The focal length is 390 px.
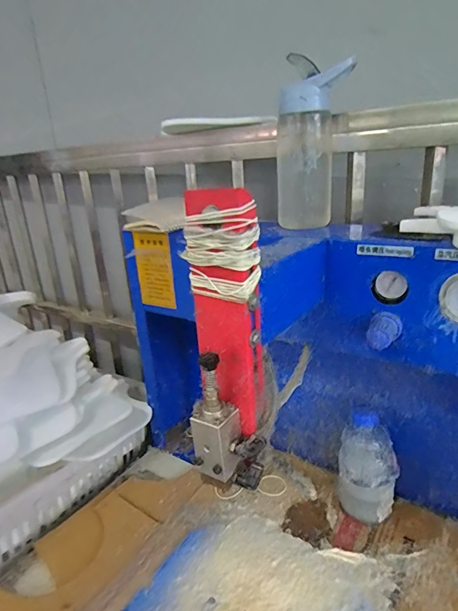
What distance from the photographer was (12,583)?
1.837 ft

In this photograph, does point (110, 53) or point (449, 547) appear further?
point (110, 53)

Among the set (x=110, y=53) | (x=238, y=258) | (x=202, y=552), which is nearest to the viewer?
(x=238, y=258)

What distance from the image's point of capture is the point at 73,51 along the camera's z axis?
0.903m

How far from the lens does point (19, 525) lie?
618mm

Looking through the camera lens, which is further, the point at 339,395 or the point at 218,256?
the point at 339,395

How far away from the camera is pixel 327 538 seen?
1.918ft

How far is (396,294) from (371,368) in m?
0.186

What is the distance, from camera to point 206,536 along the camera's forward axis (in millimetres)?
594

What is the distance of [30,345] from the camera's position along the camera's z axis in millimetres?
675

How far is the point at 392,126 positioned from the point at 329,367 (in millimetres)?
368

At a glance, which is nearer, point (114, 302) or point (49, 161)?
point (49, 161)

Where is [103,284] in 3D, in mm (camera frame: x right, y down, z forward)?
(-344, -57, 1065)

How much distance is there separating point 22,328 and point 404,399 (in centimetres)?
65.0

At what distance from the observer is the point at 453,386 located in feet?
1.817

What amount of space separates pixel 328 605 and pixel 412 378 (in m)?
0.320

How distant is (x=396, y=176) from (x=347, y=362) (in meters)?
0.318

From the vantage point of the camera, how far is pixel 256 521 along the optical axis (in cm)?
61.6

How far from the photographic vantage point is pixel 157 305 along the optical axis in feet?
2.213

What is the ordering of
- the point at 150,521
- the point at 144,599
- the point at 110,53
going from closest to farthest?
the point at 144,599 → the point at 150,521 → the point at 110,53

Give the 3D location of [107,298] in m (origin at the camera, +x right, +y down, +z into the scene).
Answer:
(-0.338, -0.019, 1.081)

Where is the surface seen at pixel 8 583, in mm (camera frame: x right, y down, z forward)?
(-320, 402, 561)

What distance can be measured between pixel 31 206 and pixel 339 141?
887mm
